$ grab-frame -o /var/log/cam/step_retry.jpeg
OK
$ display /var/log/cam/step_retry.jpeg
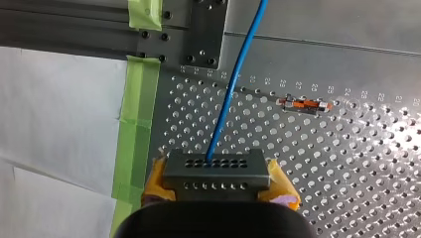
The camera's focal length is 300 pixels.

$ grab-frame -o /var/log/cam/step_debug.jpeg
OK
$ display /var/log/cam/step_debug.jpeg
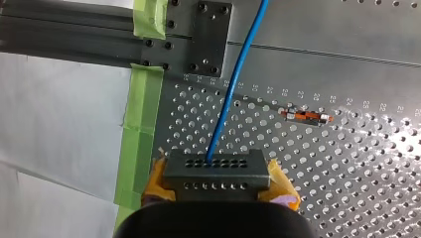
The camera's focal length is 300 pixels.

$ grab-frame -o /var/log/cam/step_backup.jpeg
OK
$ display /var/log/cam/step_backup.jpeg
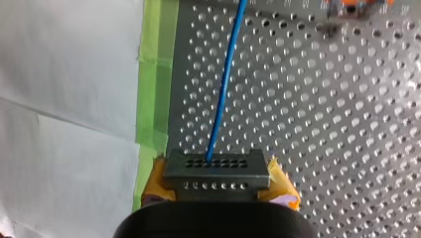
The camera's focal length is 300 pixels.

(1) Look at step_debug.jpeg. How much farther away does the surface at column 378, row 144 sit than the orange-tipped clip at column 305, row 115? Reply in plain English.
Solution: The surface at column 378, row 144 sits 0.137 metres further back.
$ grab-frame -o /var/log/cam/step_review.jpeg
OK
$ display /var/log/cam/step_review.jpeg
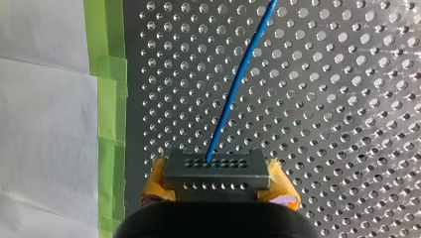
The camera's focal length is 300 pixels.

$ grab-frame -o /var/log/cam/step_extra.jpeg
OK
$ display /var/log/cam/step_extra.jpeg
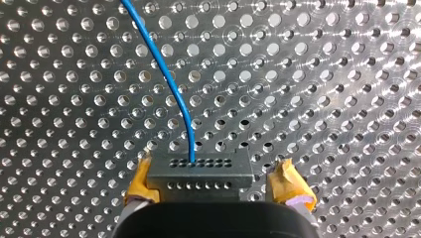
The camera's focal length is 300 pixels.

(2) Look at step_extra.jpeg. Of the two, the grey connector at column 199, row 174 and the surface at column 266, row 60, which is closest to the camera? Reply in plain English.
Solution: The grey connector at column 199, row 174 is nearer.
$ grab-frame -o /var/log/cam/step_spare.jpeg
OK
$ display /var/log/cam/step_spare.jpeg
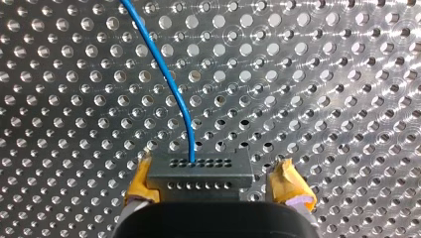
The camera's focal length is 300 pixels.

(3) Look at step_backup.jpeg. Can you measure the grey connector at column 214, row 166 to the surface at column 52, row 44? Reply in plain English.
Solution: Looks like 0.443 metres.
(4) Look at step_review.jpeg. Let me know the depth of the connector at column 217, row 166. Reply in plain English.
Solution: Around 0.122 metres.
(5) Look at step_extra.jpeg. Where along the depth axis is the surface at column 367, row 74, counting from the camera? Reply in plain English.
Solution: Around 0.223 metres.
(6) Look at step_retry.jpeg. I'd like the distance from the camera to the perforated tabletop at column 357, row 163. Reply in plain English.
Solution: Its depth is about 0.383 metres.
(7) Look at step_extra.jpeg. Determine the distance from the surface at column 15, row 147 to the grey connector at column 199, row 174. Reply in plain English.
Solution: approx 0.235 metres
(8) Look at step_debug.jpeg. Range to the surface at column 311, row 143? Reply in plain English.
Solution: Approximately 0.395 metres.
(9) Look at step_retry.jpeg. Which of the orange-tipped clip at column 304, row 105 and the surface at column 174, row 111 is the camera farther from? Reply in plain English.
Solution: The surface at column 174, row 111 lies farther out.
